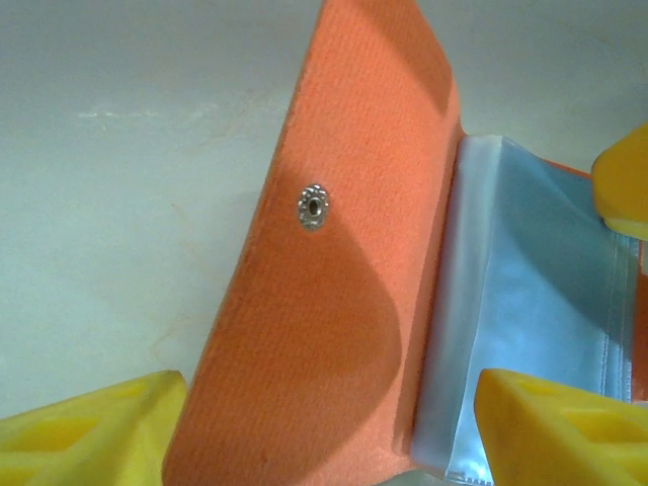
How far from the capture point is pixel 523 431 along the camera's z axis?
72 millimetres

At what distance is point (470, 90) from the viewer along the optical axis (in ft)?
0.450

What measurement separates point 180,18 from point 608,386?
0.567ft

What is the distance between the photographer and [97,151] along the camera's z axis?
0.112 m

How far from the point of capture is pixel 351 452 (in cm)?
8.2

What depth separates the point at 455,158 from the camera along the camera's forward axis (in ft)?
0.393

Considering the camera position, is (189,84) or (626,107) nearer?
(189,84)

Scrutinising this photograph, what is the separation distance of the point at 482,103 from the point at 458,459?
0.111 metres

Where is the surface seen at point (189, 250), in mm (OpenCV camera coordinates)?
(-38, 2, 112)

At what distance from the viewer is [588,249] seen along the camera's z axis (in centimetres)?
12.5

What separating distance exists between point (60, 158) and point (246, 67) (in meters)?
0.060

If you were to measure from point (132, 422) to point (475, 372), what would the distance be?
3.19 inches

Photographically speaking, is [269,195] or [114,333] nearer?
[269,195]

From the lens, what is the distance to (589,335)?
0.120 metres

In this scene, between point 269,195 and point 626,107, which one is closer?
point 269,195

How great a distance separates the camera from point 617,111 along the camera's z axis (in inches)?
5.77

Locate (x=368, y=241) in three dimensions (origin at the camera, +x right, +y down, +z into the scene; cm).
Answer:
(0.9, 0.0, 8.5)
